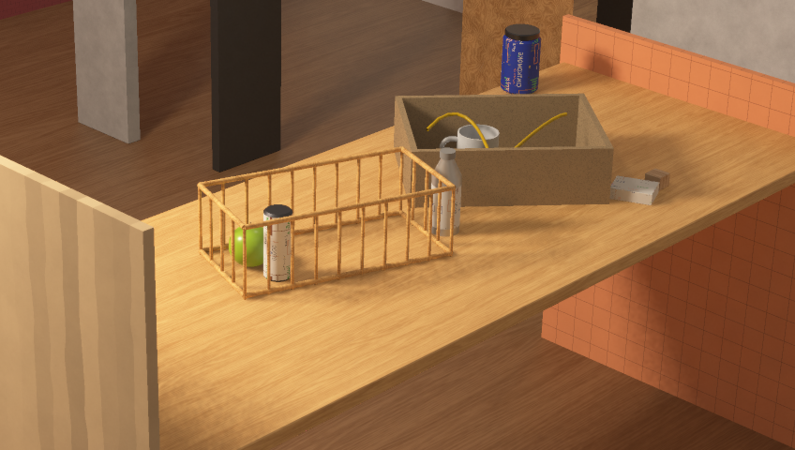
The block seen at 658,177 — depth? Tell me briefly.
3.92 metres.
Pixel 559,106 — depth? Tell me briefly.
4.07 metres.
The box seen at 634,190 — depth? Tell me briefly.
3.86 metres.
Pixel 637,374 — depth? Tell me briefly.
4.74 metres.
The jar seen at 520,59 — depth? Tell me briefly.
4.35 metres.
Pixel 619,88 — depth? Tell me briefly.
4.45 metres.
